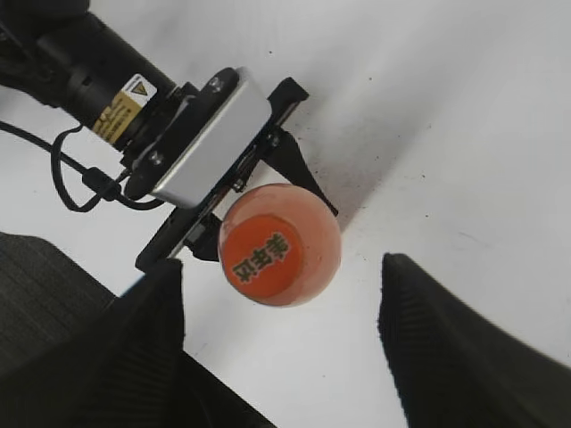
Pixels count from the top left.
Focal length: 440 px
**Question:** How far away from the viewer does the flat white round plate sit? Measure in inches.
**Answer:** not in frame

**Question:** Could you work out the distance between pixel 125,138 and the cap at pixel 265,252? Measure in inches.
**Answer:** ~5.9 inches

